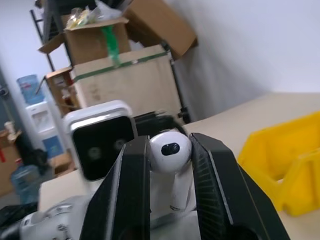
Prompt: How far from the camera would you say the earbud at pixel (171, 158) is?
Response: 9.6 centimetres

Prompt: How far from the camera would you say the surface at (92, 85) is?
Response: 100.9 centimetres

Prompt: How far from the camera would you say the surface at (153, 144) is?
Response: 9.7 centimetres

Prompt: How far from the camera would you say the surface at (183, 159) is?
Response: 9.6 centimetres

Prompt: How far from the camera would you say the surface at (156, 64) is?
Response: 108.0 centimetres

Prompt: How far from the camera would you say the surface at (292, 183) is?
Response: 28.0 centimetres

